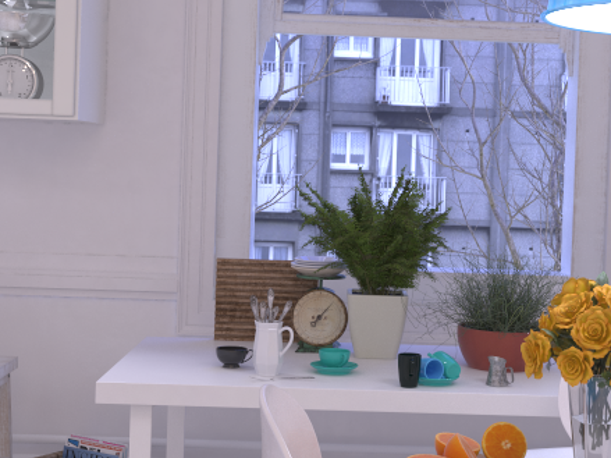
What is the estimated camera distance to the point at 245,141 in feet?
12.8

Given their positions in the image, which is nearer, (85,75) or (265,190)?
(85,75)

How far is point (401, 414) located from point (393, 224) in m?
0.85

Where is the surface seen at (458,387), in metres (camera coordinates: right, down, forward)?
(0.36, 0.38, 2.93)

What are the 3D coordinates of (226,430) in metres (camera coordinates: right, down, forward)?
(-0.25, 0.63, 3.92)

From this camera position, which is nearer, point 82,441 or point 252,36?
point 82,441

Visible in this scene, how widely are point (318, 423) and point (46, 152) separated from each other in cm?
120

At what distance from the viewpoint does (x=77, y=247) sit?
3.90 m

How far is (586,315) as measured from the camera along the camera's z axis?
1.92m

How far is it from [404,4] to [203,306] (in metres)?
1.16

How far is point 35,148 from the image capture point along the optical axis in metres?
3.88

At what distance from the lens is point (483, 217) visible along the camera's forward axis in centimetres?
719

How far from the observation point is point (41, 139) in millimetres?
3882

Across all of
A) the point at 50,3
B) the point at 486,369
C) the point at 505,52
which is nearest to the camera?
the point at 486,369

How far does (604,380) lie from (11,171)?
7.95 feet

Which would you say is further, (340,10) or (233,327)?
(340,10)

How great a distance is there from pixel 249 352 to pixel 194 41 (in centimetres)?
105

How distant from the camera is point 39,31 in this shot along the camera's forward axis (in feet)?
11.4

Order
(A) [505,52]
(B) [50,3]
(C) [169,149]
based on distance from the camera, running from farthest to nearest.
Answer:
(A) [505,52] > (C) [169,149] > (B) [50,3]

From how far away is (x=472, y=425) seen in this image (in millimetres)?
3893

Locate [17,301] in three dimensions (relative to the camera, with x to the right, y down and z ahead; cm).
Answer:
(-89, 22, 391)

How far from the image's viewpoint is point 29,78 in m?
3.48

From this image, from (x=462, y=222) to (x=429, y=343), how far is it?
3.38 metres
